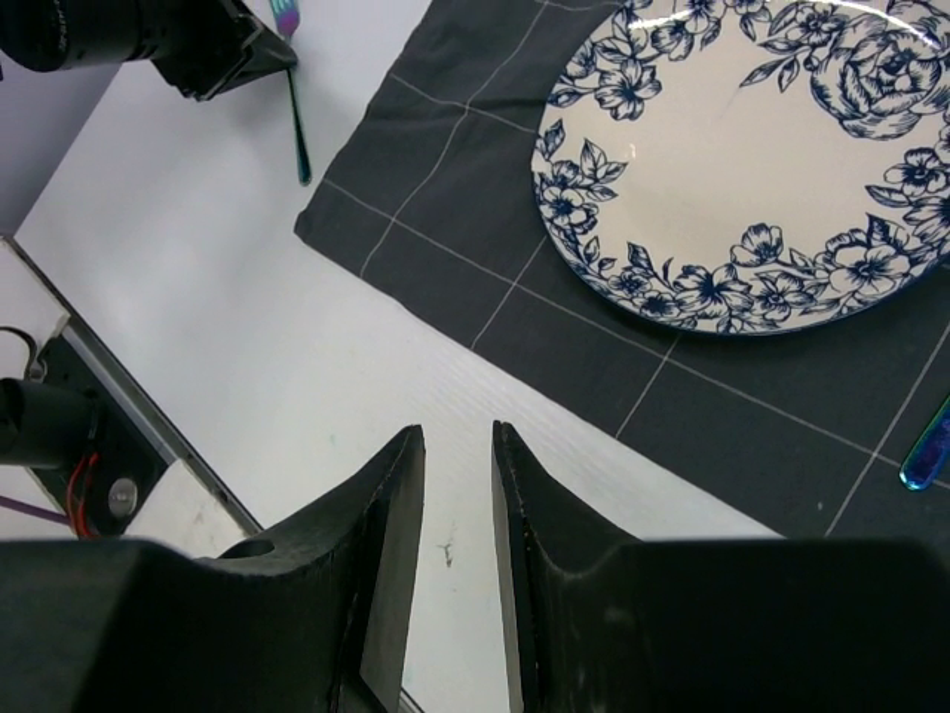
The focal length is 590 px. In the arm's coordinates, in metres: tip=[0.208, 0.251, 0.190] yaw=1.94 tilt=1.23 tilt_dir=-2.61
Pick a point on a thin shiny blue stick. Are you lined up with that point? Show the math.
Thin shiny blue stick: pixel (928, 453)
Going straight down, the gripper lands at: (606, 492)
Gap right in the image ~ 0.137 m
Gap up in the image ~ 0.008 m
Image right, in the arm's axes = (cos(yaw), sin(yaw)) = (cos(1.94), sin(1.94)) = (-0.361, 0.933)
Image up, in the arm's axes = (-sin(yaw), cos(yaw)) = (-0.933, -0.361)
Move = gap right * image right + gap up * image up = 0.137 * (-0.361, 0.933) + 0.008 * (-0.933, -0.361) = (-0.057, 0.125) m
New position = tip + move = (0.208, 0.251) + (-0.057, 0.125) = (0.151, 0.376) m
Length of the move = sqrt((-0.057)**2 + 0.125**2) = 0.137 m
Lined up (within 0.02 m)? 0.137 >= 0.02, so no
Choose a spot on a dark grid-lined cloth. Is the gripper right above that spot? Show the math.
Dark grid-lined cloth: pixel (793, 427)
Going straight down, the gripper lands at: (606, 492)
Gap right in the image ~ 0.089 m
Gap up in the image ~ 0.025 m
Image right, in the arm's axes = (cos(yaw), sin(yaw)) = (cos(1.94), sin(1.94)) = (-0.361, 0.933)
Image up, in the arm's axes = (-sin(yaw), cos(yaw)) = (-0.933, -0.361)
Move = gap right * image right + gap up * image up = 0.089 * (-0.361, 0.933) + 0.025 * (-0.933, -0.361) = (-0.055, 0.074) m
New position = tip + move = (0.208, 0.251) + (-0.055, 0.074) = (0.153, 0.325) m
Length of the move = sqrt((-0.055)**2 + 0.074**2) = 0.092 m
Lined up (within 0.02 m)? 0.092 >= 0.02, so no
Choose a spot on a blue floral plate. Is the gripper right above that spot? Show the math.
Blue floral plate: pixel (739, 164)
Going straight down, the gripper lands at: (606, 492)
Gap right in the image ~ 0.085 m
Gap up in the image ~ 0.158 m
Image right, in the arm's axes = (cos(yaw), sin(yaw)) = (cos(1.94), sin(1.94)) = (-0.361, 0.933)
Image up, in the arm's axes = (-sin(yaw), cos(yaw)) = (-0.933, -0.361)
Move = gap right * image right + gap up * image up = 0.085 * (-0.361, 0.933) + 0.158 * (-0.933, -0.361) = (-0.178, 0.022) m
New position = tip + move = (0.208, 0.251) + (-0.178, 0.022) = (0.030, 0.273) m
Length of the move = sqrt((-0.178)**2 + 0.022**2) = 0.179 m
Lined up (within 0.02 m)? 0.179 >= 0.02, so no
